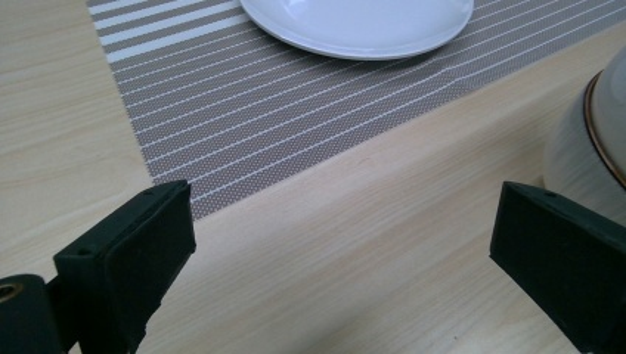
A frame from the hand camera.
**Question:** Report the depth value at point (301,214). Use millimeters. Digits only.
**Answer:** 182

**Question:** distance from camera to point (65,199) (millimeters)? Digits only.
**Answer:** 181

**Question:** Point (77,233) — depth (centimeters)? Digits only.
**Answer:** 17.1

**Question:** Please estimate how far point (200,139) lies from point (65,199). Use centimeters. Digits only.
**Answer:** 8.1

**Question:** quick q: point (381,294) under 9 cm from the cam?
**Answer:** No

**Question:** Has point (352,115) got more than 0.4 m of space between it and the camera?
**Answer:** No

